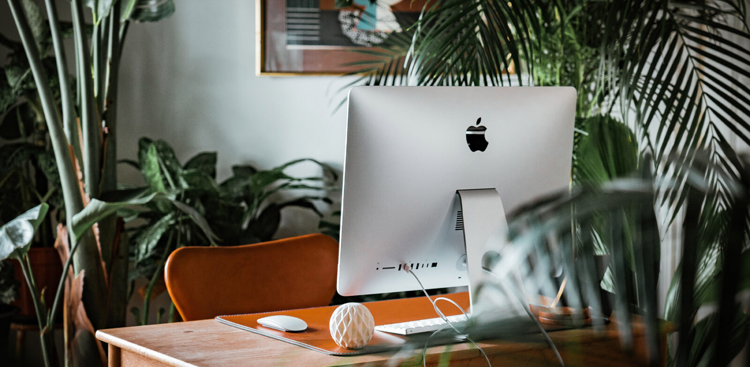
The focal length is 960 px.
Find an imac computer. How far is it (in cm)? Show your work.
Location: (438, 167)
Edge pixels: (339, 255), (573, 88)
Size in the image = √((573 − 339)² + (255 − 88)²) = 287 px
True size ≈ 57.5 cm
Distance = focal length × true size ÷ size in the image = 960 × 57.5 ÷ 287 = 192.3 cm
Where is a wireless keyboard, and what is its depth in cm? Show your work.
Location: (420, 325)
Edge pixels: (376, 329), (466, 319)
Size in the image = √((466 − 376)² + (329 − 319)²) = 91 px
True size ≈ 18.6 cm
Distance = focal length × true size ÷ size in the image = 960 × 18.6 ÷ 91 = 196.2 cm
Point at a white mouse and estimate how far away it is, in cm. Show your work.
Location: (283, 323)
Edge pixels: (257, 319), (307, 325)
Size in the image = √((307 − 257)² + (325 − 319)²) = 50 px
True size ≈ 10.4 cm
Distance = focal length × true size ÷ size in the image = 960 × 10.4 ÷ 50 = 199.7 cm
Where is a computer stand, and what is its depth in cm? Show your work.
Location: (480, 230)
Edge pixels: (472, 310), (484, 188)
Size in the image = √((484 − 472)² + (310 − 188)²) = 123 px
True size ≈ 24.6 cm
Distance = focal length × true size ÷ size in the image = 960 × 24.6 ÷ 123 = 192.0 cm
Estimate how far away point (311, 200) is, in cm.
362.4
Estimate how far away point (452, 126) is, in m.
1.872
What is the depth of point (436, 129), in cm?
186.2
